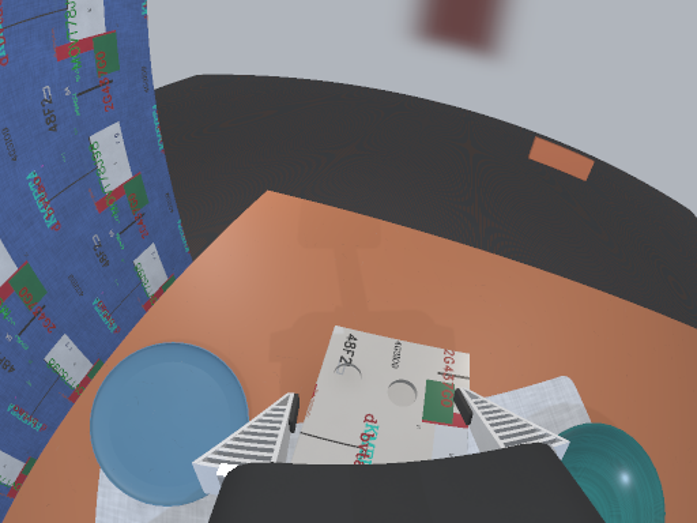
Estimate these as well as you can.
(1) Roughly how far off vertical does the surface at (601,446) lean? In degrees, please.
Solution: 40
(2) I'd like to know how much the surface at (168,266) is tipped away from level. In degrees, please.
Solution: 90
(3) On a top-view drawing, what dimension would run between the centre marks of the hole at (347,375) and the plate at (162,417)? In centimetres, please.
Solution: 14.9
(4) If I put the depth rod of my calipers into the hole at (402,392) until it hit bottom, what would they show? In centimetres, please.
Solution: 0.5
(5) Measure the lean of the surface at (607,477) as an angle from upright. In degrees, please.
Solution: 57
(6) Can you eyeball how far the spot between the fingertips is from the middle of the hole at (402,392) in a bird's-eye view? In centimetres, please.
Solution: 3.8
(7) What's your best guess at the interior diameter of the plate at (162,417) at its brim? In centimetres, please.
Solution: 14.7
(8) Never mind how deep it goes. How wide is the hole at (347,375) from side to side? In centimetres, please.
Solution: 1.9
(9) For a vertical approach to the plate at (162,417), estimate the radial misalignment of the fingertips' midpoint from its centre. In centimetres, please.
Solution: 15.6
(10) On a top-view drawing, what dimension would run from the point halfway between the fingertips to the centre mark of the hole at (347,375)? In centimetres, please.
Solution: 4.1
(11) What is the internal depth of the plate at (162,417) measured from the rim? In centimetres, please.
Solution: 0.8
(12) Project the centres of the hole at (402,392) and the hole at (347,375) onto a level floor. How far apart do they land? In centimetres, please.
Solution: 3.8
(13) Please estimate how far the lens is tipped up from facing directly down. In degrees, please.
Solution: 47
